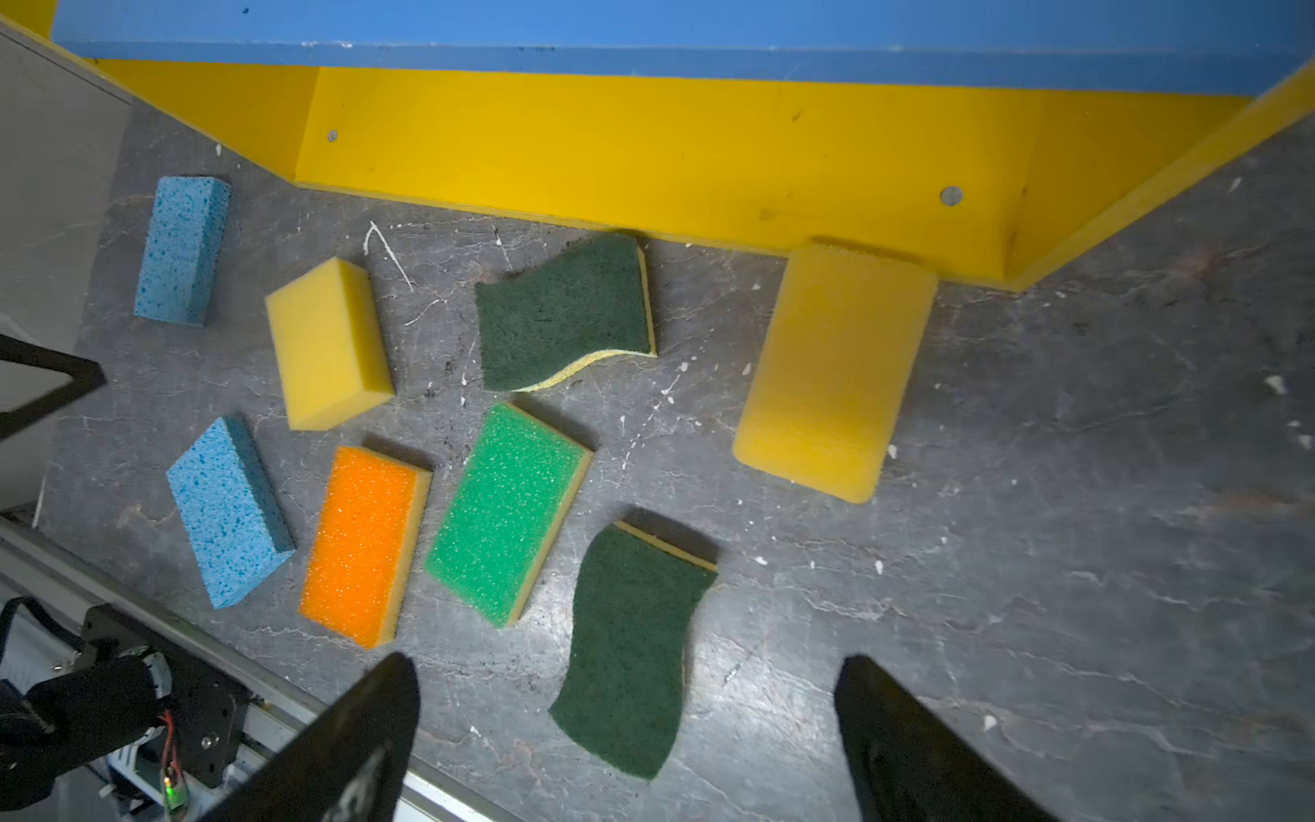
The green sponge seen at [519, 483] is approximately 69 mm in width.
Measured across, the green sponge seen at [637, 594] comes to 63 mm.
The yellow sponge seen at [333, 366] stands 31 mm high.
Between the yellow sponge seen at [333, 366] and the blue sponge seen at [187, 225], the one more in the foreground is the yellow sponge.
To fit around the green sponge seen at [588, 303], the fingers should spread 65 mm.
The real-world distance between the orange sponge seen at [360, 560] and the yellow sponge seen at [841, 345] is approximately 325 mm.
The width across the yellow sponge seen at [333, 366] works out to 75 mm.
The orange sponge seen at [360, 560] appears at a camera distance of 313 mm.
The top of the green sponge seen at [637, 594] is 26 mm above the table.
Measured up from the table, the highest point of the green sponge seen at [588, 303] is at 25 mm.
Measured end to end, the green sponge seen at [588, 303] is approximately 111 mm.
